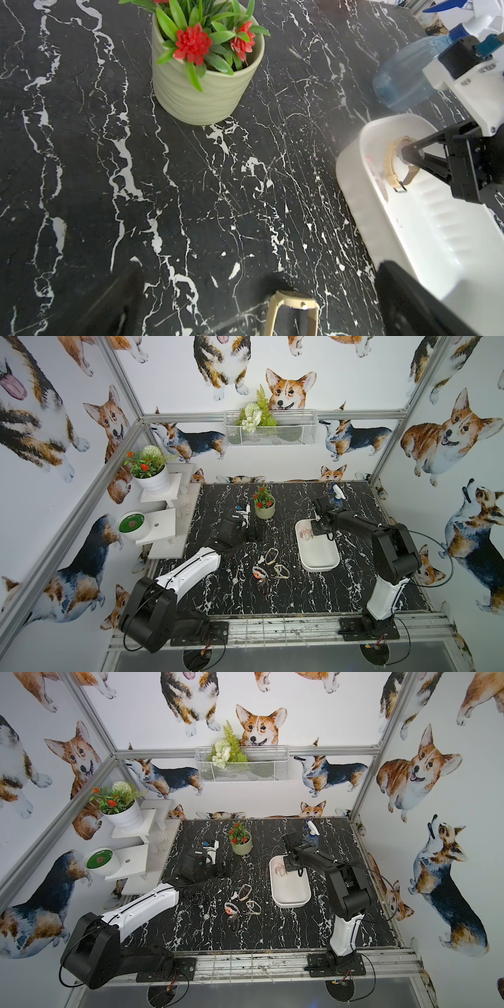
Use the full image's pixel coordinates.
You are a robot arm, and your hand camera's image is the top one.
L/R offset from the fingertips to the beige watch at (389, 167) (centimetres): right: 18.1
fingers to the beige watch at (389, 167) forward along the gripper's axis (centimetres): 22.6
